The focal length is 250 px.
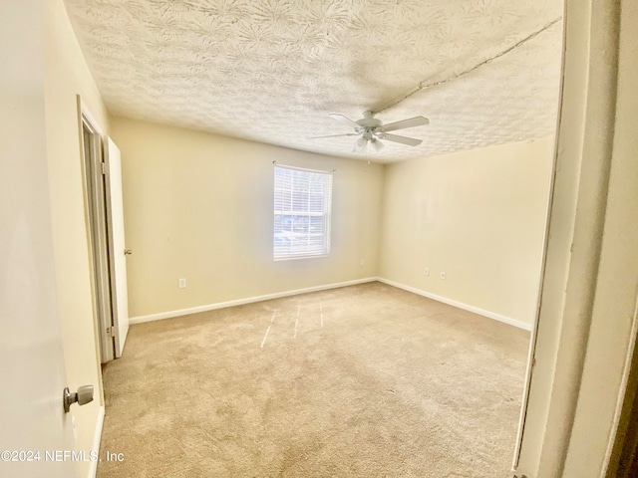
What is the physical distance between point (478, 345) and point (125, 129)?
4408 millimetres

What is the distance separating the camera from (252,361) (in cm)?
226

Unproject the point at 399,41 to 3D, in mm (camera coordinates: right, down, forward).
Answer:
(447, -1103, 1412)

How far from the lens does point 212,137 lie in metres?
3.18

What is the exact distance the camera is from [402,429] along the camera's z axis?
5.26ft

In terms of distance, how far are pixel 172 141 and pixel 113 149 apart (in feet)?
2.75

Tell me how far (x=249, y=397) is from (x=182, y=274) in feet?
6.29

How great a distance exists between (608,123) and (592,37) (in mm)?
123

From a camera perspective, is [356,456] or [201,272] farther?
[201,272]

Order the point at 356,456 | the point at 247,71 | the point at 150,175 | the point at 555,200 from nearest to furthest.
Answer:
the point at 555,200 < the point at 356,456 < the point at 247,71 < the point at 150,175

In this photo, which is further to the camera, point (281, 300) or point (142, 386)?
point (281, 300)

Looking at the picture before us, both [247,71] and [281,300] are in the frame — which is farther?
[281,300]

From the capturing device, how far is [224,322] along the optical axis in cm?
301

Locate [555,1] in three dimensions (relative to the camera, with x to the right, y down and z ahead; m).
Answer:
(1.04, -1.05, 1.12)

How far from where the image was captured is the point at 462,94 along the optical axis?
1.99 metres

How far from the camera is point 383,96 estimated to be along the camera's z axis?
205 cm

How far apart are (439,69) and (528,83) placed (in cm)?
70

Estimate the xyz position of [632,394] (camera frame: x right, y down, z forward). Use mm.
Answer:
(410, 204, 331)

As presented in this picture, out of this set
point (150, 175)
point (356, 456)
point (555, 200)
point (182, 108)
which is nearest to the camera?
point (555, 200)

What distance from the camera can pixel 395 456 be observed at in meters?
1.43

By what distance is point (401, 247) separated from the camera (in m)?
4.62

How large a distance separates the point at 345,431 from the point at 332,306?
2084 millimetres

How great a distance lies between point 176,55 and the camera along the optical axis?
5.19 ft
